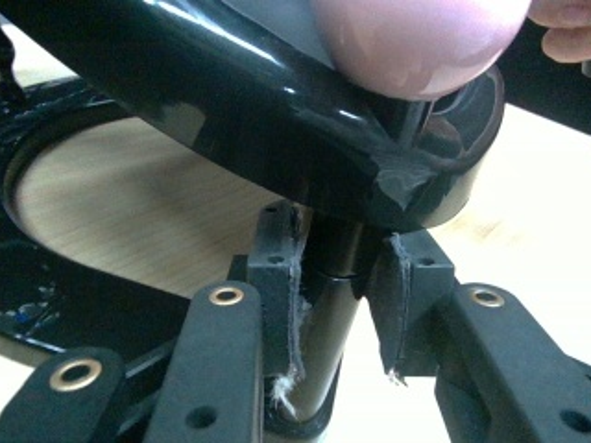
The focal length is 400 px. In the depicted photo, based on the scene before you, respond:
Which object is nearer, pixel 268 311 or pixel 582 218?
pixel 268 311

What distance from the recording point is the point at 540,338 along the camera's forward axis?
6.3 cm

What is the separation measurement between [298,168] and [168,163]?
0.668ft

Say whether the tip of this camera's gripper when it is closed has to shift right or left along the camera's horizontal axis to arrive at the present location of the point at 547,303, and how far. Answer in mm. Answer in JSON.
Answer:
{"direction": "right", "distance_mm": 122}

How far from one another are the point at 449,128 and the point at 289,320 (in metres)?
0.050

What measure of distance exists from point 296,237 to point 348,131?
3.1 centimetres

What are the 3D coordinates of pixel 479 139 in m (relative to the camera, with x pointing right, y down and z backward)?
(0.040, -0.018, -0.086)

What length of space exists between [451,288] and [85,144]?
0.823 ft

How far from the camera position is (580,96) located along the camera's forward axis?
1.442ft

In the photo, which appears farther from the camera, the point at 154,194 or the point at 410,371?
the point at 154,194

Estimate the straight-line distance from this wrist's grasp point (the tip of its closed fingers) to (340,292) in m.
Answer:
0.023

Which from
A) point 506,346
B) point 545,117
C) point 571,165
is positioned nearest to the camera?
point 506,346

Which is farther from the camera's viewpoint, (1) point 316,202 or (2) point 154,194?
(2) point 154,194

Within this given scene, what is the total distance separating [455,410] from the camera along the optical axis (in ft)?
0.220

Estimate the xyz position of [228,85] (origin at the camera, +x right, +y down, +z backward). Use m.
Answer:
(-0.011, -0.022, -0.064)

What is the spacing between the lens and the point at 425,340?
0.079m

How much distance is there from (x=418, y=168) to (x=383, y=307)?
1.23 inches

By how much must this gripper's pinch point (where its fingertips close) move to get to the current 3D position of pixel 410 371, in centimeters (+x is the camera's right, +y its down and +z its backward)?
(1.4, 2.3, 3.3)

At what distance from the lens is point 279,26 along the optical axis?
6.7 cm

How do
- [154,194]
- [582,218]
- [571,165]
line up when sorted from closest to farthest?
1. [154,194]
2. [582,218]
3. [571,165]

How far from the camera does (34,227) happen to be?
7.52 inches

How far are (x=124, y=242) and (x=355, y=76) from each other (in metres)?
0.160

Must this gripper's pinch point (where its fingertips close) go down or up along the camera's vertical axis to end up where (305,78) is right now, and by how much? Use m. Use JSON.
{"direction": "up", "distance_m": 0.031}

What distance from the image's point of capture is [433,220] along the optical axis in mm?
80

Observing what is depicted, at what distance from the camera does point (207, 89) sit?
6.5 cm

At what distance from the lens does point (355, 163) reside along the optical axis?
69 millimetres

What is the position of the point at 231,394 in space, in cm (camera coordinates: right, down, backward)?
(-0.8, 2.3, -5.2)
